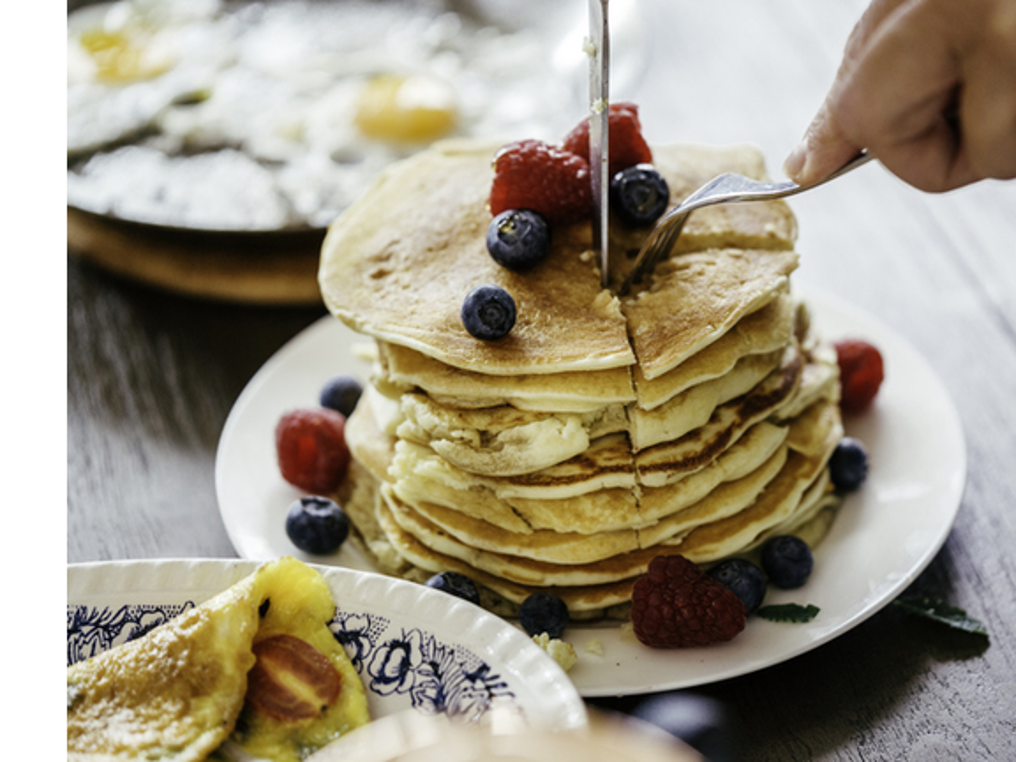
**What's the distance from my viewpoint to the point at (x=323, y=143) in inches?**
24 in

**What distance is the metal fork from the camera at in inches?**
16 in

**Given 6 in, is the blue patterned plate at (x=371, y=634) nearer the camera than that? True or false?**
False

**What distance is the top pancake at (x=556, y=297) from the camera at in inches?**
16 in

**Taking depth into account, what's the distance between the metal fork at (x=711, y=198) and the blue patterned plate at (x=371, y=634) in inches?**
6 in

**The point at (x=667, y=330) and the point at (x=985, y=66): which is further from the camera?**
The point at (x=667, y=330)

